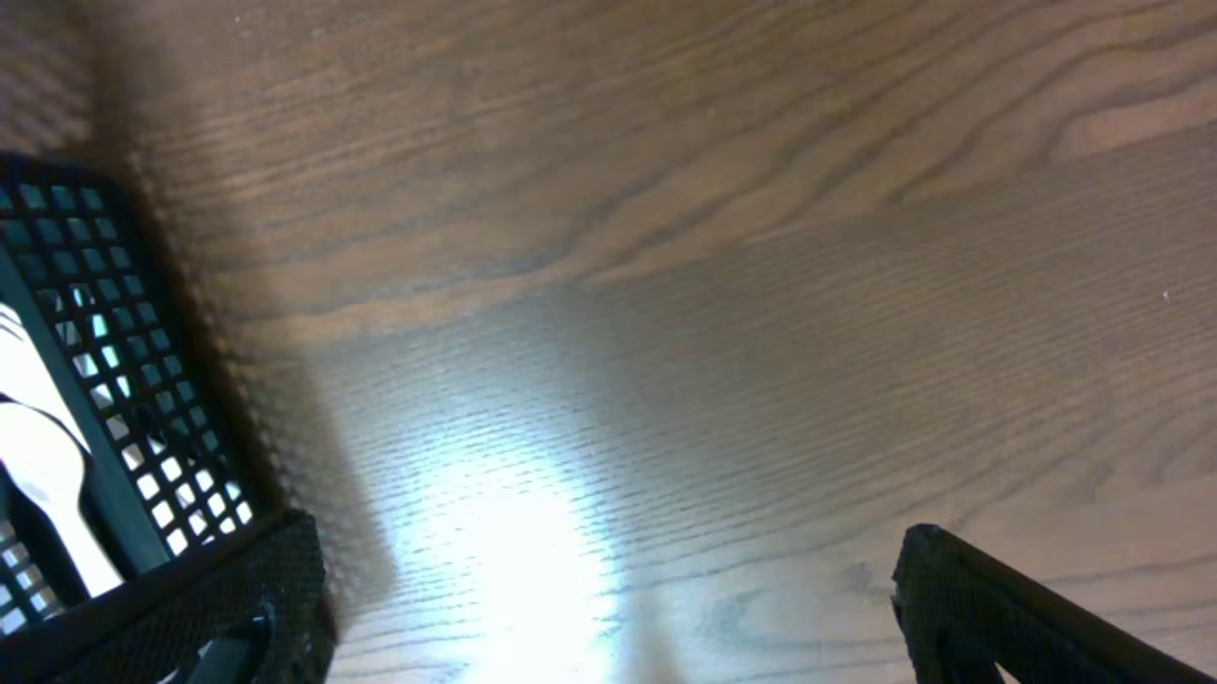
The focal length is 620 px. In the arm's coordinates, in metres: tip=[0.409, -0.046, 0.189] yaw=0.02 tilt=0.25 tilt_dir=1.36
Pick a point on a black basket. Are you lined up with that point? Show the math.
Black basket: at (175, 487)
Spot straight below the gripper: (580, 334)
Offset right in the image ≈ -0.164 m
Offset up in the image ≈ -0.054 m
Image right, in the arm's axes = (cos(yaw), sin(yaw)) = (cos(0.02), sin(0.02)) = (1.000, 0.020)
Image up, in the arm's axes = (-sin(yaw), cos(yaw)) = (-0.020, 1.000)
Move = offset right × image right + offset up × image up = -0.164 × (1.000, 0.020) + (-0.054) × (-0.020, 1.000) = (-0.163, -0.057) m
Target = tip + move = (0.409, -0.046) + (-0.163, -0.057) = (0.246, -0.103) m
Distance to move = √((-0.163)² + (-0.057)²) = 0.173 m
Lined up (within 0.02 m)? 0.173 ≥ 0.02, so no
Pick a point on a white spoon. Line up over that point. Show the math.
White spoon: at (40, 453)
Spot straight below the gripper: (580, 334)
Offset right in the image ≈ -0.253 m
Offset up in the image ≈ -0.056 m
Image right, in the arm's axes = (cos(yaw), sin(yaw)) = (cos(0.02), sin(0.02)) = (1.000, 0.020)
Image up, in the arm's axes = (-sin(yaw), cos(yaw)) = (-0.020, 1.000)
Move = offset right × image right + offset up × image up = -0.253 × (1.000, 0.020) + (-0.056) × (-0.020, 1.000) = (-0.252, -0.061) m
Target = tip + move = (0.409, -0.046) + (-0.252, -0.061) = (0.157, -0.107) m
Distance to move = √((-0.252)² + (-0.061)²) = 0.259 m
Lined up already (within 0.02 m)? 0.259 ≥ 0.02, so no
